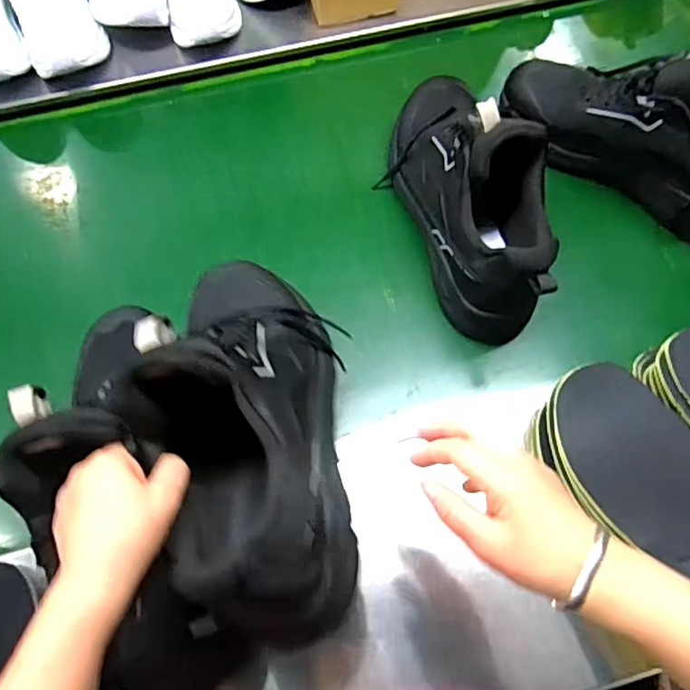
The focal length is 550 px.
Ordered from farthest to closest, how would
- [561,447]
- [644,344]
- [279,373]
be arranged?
[644,344]
[561,447]
[279,373]

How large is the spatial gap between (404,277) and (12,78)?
1.817 feet

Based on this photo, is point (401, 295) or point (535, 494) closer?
point (535, 494)

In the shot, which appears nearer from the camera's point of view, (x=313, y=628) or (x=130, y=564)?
(x=130, y=564)

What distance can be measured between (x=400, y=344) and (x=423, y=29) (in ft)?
1.657

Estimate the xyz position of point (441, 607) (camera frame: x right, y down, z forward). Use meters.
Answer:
(0.112, 0.308, 0.651)

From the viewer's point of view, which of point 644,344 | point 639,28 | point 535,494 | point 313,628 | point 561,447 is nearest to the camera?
point 535,494

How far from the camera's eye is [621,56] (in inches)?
31.63

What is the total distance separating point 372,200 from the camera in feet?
2.203

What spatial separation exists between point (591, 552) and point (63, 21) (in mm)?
821

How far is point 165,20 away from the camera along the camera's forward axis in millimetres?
721

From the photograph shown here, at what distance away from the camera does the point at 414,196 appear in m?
0.637

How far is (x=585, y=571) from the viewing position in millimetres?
288

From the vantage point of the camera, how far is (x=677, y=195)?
62.2 cm

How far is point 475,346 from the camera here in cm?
63.4

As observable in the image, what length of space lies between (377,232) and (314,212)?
79 mm

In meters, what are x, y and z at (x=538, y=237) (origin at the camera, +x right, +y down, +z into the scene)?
(0.188, -0.105, 0.549)

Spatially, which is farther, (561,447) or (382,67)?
(382,67)

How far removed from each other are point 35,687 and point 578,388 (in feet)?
1.442

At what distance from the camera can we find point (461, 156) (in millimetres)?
550

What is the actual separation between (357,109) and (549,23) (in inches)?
13.04

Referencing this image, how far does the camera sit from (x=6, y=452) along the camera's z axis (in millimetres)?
347

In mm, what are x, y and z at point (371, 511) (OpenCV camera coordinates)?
(31, 200, 663)
